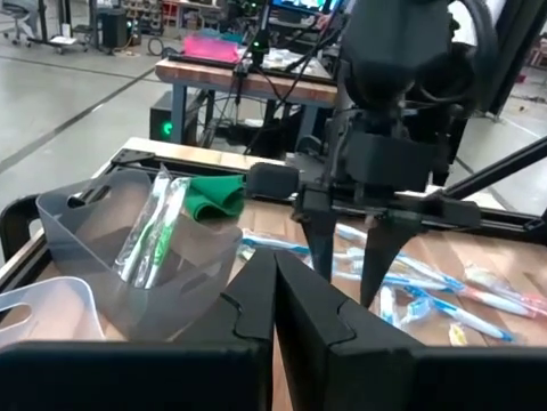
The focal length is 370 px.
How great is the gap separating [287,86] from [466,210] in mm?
1338

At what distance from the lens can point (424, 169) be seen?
25.3 centimetres

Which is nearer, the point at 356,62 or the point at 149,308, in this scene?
the point at 356,62

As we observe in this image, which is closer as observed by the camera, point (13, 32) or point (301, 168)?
point (301, 168)

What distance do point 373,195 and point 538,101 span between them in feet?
22.334

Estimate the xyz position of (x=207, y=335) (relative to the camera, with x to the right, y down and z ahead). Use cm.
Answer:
(-1.1, 2.1, 6.0)

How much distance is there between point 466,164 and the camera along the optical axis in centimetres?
365.3

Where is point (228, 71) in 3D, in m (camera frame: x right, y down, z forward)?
(-0.198, -0.581, 1.592)

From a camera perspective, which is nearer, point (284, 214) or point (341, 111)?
point (341, 111)

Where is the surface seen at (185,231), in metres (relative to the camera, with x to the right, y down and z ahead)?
(-0.106, 0.031, 0.432)

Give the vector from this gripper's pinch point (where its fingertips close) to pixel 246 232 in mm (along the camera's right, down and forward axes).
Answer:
(-39, 18, 417)

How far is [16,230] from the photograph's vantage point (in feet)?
1.384

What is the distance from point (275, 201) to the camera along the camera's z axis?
616 millimetres

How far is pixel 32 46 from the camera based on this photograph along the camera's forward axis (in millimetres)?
4979

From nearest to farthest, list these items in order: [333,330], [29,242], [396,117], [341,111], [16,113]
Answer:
1. [333,330]
2. [396,117]
3. [341,111]
4. [29,242]
5. [16,113]

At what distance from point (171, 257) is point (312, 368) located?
1.220 feet

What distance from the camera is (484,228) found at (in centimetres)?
64.9

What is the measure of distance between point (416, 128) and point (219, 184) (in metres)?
0.332

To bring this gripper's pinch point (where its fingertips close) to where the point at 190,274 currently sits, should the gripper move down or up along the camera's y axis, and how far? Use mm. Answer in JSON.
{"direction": "down", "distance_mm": 42}

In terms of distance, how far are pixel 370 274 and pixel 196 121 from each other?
7.254 ft

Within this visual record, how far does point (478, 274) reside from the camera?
1.725 feet

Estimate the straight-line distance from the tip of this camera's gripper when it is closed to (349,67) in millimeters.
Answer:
193

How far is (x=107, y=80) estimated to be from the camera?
4.277 m

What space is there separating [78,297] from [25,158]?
262.5 cm

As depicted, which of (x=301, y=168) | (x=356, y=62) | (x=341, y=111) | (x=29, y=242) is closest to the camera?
(x=356, y=62)

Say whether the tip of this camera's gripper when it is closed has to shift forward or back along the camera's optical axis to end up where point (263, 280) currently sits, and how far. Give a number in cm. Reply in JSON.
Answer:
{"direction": "back", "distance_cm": 2.7}

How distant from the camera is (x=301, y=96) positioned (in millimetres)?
1537
